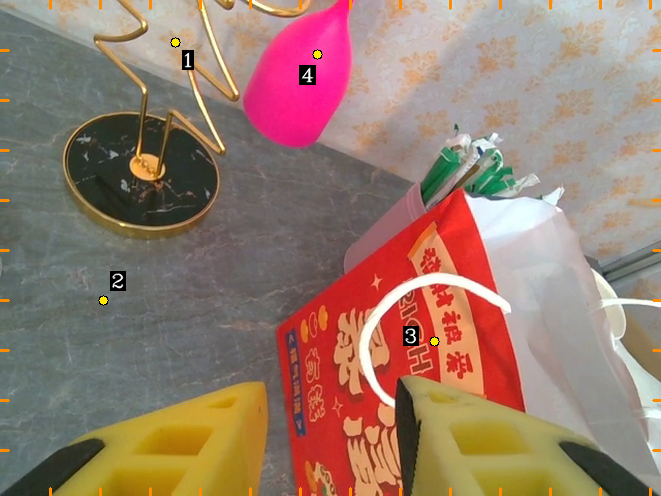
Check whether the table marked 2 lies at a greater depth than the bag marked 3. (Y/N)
Y.
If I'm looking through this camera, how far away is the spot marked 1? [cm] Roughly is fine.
52 cm.
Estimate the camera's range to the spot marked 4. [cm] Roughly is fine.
31 cm.
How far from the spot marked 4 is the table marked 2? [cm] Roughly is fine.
29 cm.
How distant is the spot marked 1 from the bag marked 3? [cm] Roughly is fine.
50 cm.
